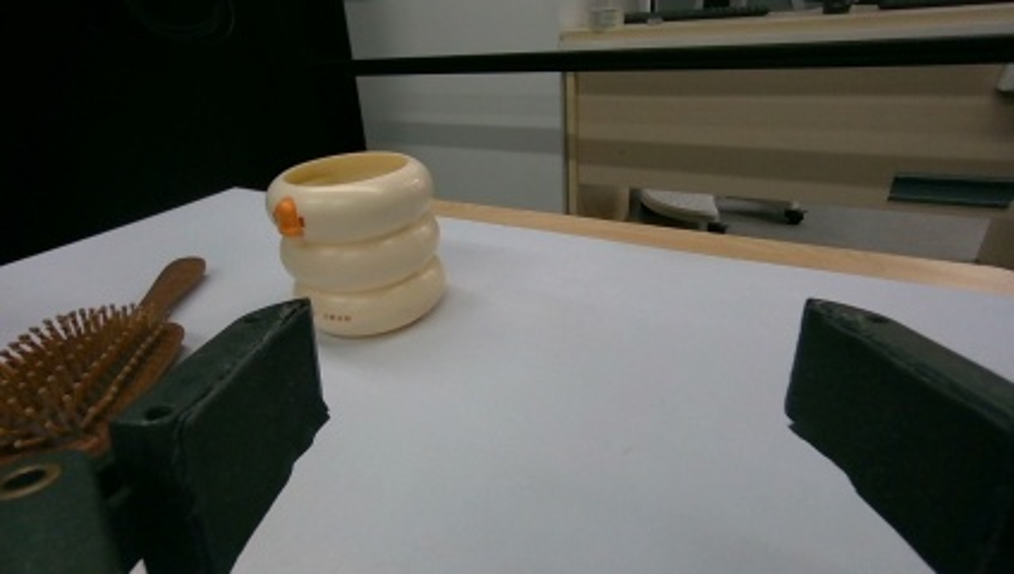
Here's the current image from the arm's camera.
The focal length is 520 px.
### Would you mind estimating how wide the pot at x=359, y=245 is? Reply in plain English.
roughly 9.7 cm

### What's the camera's distance to the brush at x=82, y=359? Reply in plain English.
Approximately 27.3 cm.

### Estimate, in the real 3D scene, the distance from the pot at x=359, y=245 to the brush at x=82, y=359. Reply in plain English.
That's roughly 15.5 cm.

